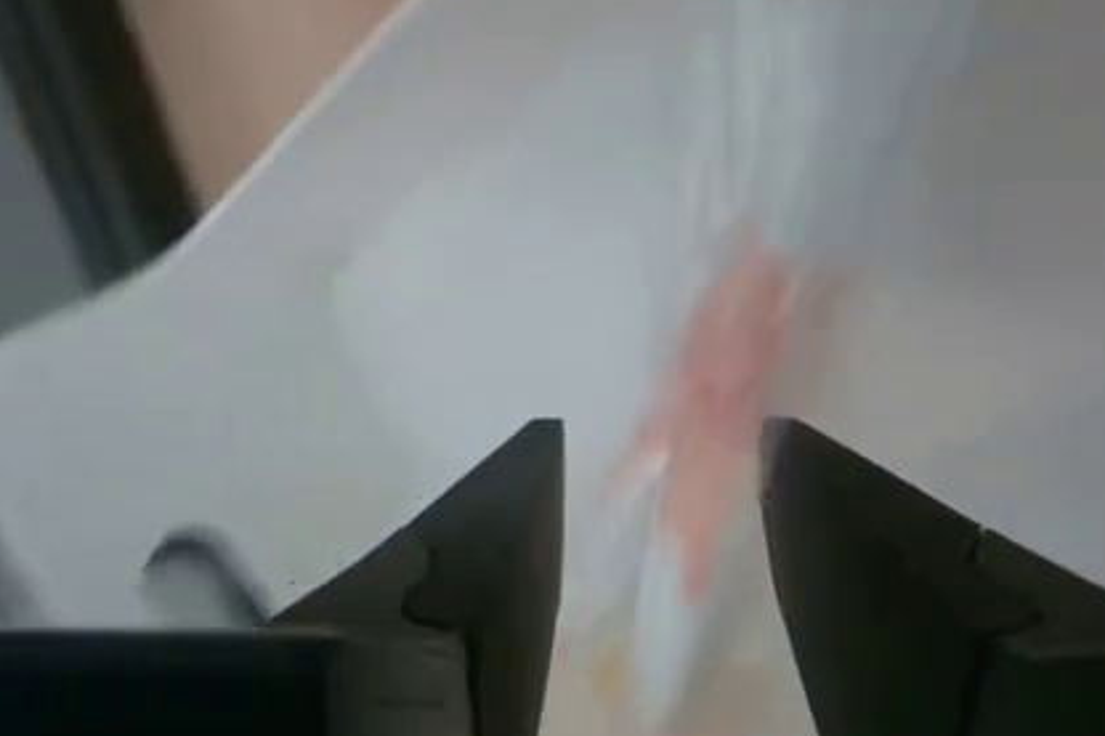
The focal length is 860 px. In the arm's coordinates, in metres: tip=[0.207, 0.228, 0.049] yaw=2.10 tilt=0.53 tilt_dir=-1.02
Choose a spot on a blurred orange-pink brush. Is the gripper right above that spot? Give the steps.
Blurred orange-pink brush: pixel (713, 394)
Going straight down, the gripper lands at: (804, 324)
Gap right in the picture ≈ -0.014 m
Gap up in the picture ≈ -0.014 m
Picture right, in the arm's axes = (cos(yaw), sin(yaw)) = (cos(2.10), sin(2.10)) = (-0.505, 0.863)
Picture up, in the arm's axes = (-sin(yaw), cos(yaw)) = (-0.863, -0.505)
Move = gap right * picture right + gap up * picture up = -0.014 * (-0.505, 0.863) + (-0.014) * (-0.863, -0.505) = (0.019, -0.005) m
Target = tip + move = (0.207, 0.228) + (0.019, -0.005) = (0.226, 0.223) m
Distance to move = sqrt(0.019^2 + (-0.005)^2) = 0.01965 m
Lined up (within 0.02 m)? 0.01965 < 0.02, so yes
